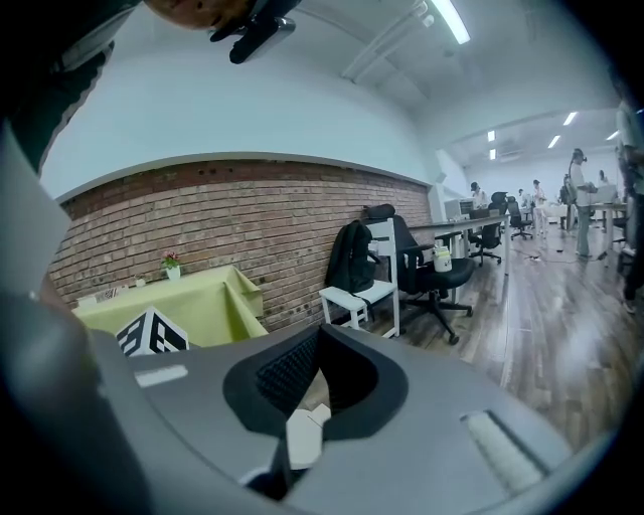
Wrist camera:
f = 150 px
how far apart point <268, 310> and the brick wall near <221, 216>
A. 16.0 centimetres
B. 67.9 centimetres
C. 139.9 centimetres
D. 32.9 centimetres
B
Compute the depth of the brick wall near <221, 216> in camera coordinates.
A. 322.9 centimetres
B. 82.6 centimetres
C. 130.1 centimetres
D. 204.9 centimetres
B
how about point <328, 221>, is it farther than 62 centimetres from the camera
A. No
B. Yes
B
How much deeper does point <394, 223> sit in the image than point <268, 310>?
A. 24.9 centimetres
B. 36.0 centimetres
B
